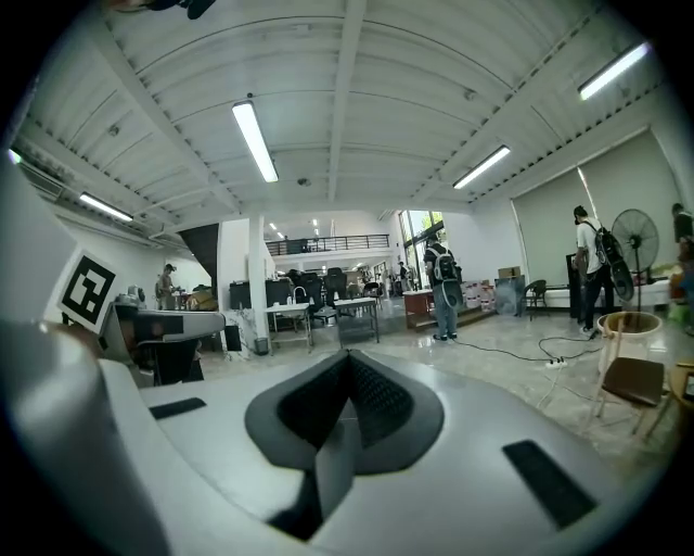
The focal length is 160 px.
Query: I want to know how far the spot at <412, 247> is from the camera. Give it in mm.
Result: About 5350 mm
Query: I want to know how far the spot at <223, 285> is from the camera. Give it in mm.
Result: About 3127 mm
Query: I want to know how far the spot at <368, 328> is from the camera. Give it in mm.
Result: About 3238 mm
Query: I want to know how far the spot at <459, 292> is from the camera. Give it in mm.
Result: About 2247 mm
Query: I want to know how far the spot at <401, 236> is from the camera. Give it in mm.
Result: About 5380 mm
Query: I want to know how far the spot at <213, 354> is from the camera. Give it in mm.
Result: About 2474 mm
